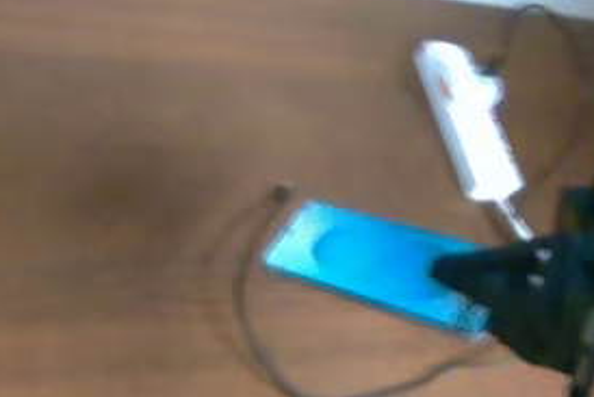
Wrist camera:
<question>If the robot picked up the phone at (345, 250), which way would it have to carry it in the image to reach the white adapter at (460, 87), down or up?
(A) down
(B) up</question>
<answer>(B) up</answer>
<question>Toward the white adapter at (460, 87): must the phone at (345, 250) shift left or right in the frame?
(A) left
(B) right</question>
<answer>(B) right</answer>
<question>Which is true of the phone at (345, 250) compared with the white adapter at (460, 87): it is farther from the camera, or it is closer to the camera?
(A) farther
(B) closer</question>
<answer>(B) closer</answer>
